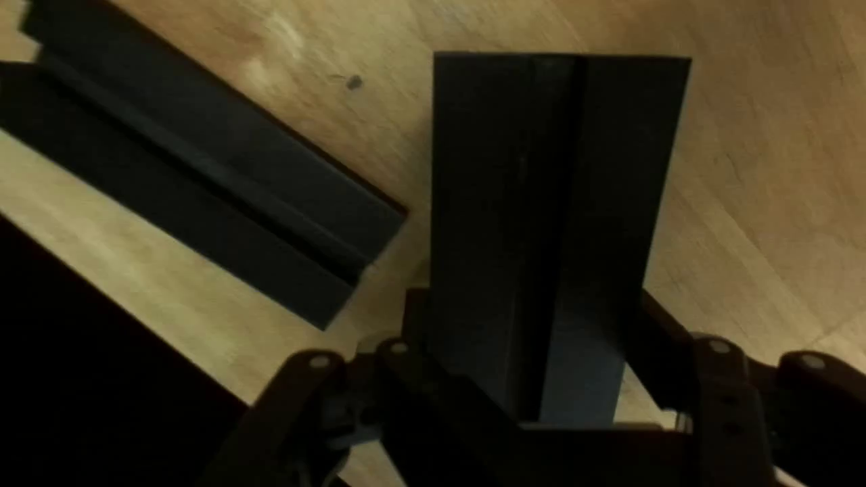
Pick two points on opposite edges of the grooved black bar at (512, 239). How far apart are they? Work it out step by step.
Actual size ≈ 6.3 cm
Endpoints: (432, 237), (650, 243)
Size in the image = √((650 − 432)² + (243 − 237)²) = 218 px
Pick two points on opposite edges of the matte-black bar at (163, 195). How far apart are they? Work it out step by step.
Actual size ≈ 2.5 cm
Endpoints: (148, 220), (180, 170)
Size in the image = √((180 − 148)² + (220 − 170)²) = 59 px
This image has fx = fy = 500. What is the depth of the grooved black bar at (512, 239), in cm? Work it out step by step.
Depth = focal length × actual size ÷ size in the image = 500 × 6.3 ÷ 218 = 14.4 cm
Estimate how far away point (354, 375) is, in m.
0.118
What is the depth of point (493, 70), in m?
0.123
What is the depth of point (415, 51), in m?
0.193
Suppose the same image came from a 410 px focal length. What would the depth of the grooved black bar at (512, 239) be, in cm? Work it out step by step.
Depth = focal length × actual size ÷ size in the image = 410 × 6.3 ÷ 218 = 11.8 cm
